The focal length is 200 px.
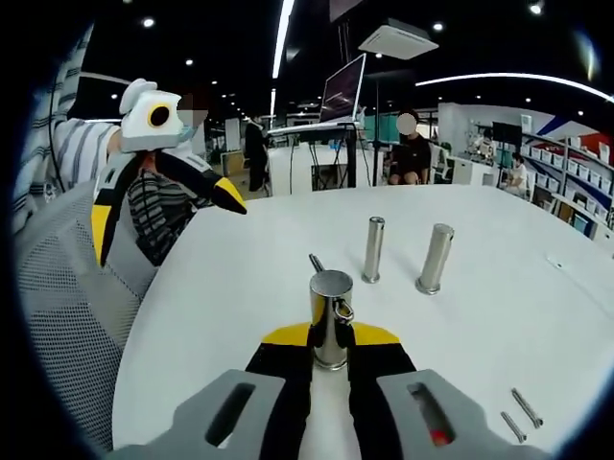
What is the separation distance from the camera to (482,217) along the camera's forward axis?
33.8cm

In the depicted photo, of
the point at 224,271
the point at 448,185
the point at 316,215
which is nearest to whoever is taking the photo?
the point at 224,271

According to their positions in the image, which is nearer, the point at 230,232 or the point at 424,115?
the point at 230,232

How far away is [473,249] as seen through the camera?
0.748 feet

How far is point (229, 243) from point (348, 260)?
16.2cm

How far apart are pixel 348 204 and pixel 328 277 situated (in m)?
0.32

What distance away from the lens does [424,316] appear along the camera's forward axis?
142 mm

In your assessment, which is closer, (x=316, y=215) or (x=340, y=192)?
(x=316, y=215)

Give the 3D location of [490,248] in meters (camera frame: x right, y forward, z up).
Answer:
(0.256, 0.225, -0.022)

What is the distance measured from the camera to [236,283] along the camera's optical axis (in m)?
0.19

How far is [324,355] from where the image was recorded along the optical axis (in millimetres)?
102

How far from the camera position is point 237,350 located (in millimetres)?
119

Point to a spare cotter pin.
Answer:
(525, 409)

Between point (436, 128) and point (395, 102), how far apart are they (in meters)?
4.64

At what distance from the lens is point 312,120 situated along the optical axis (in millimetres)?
4872

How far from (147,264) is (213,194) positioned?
144mm

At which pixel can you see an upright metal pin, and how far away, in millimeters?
(331, 310), 84 millimeters

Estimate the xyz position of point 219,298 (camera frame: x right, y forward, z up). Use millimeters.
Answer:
(-95, 166, -60)

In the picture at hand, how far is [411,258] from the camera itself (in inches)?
8.67
